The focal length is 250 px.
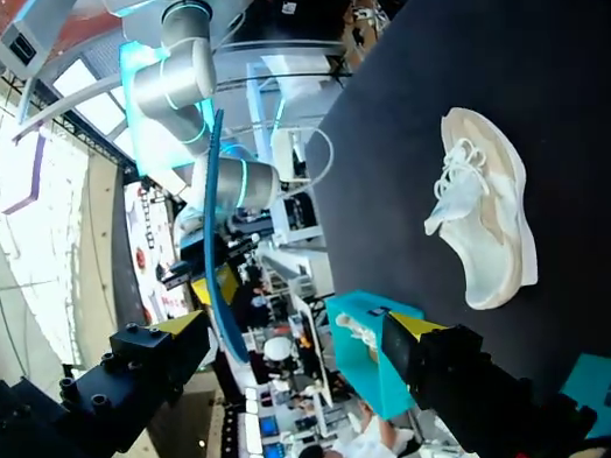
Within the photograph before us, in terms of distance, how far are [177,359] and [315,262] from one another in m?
2.739

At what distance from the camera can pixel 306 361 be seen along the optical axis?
223.4cm

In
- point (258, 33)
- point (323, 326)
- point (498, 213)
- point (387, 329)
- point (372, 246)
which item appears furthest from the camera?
point (323, 326)

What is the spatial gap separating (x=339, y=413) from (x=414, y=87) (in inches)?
191.05

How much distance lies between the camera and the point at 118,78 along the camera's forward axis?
1.246 metres

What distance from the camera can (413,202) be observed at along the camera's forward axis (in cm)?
50.6

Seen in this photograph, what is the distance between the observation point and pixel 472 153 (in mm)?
247

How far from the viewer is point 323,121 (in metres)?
0.857

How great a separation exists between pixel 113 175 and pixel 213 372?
20.630 feet

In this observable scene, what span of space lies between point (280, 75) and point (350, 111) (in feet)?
4.689

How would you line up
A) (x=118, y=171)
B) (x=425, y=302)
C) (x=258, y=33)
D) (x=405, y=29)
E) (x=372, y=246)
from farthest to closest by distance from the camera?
1. (x=118, y=171)
2. (x=258, y=33)
3. (x=372, y=246)
4. (x=425, y=302)
5. (x=405, y=29)

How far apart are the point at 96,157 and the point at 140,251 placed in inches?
107.67

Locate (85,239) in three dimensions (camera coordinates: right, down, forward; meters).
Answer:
(-4.697, 0.268, 3.725)

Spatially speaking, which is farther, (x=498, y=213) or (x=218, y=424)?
(x=218, y=424)

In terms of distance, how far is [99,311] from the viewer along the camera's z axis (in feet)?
12.090

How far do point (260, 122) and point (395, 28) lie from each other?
6.459 ft

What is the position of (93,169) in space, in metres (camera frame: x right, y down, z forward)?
(-4.969, -1.371, 4.091)

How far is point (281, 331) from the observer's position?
16.411 ft

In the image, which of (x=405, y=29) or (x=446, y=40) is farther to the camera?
(x=405, y=29)

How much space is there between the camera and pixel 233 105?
378.2cm

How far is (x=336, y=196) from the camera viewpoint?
921 millimetres

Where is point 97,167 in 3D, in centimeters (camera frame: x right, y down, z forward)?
(-497.4, -145.3, 421.0)

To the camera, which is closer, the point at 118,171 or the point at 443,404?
the point at 443,404
